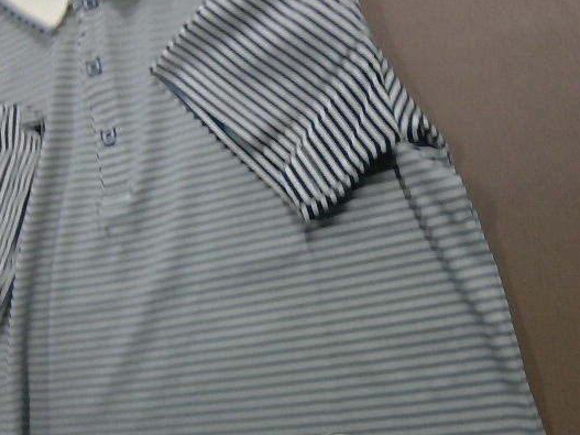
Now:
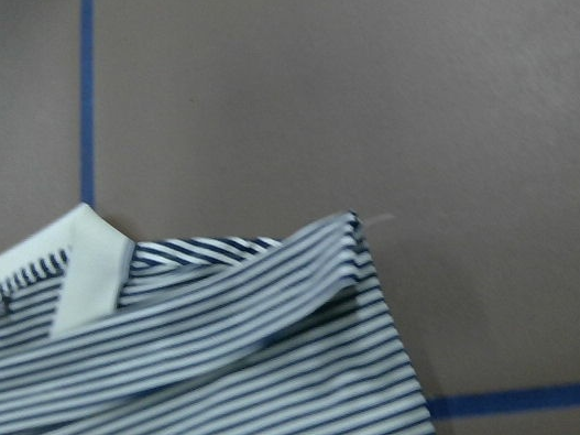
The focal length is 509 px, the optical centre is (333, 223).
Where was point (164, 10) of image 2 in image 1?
out of view
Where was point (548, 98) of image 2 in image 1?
out of view
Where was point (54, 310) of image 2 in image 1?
out of view
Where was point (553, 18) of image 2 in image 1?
out of view
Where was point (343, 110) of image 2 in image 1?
out of view
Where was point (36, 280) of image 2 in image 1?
out of view
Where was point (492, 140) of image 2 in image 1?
out of view
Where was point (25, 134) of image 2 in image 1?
out of view
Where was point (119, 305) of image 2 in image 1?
out of view
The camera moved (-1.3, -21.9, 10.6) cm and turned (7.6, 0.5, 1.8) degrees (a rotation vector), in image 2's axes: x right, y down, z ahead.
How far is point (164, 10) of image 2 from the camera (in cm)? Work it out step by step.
In image 1: out of view, so can't triangulate
Estimated depth ≈ 31.8 cm
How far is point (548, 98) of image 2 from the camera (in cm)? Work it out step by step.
In image 1: out of view, so can't triangulate
Estimated depth ≈ 24.4 cm
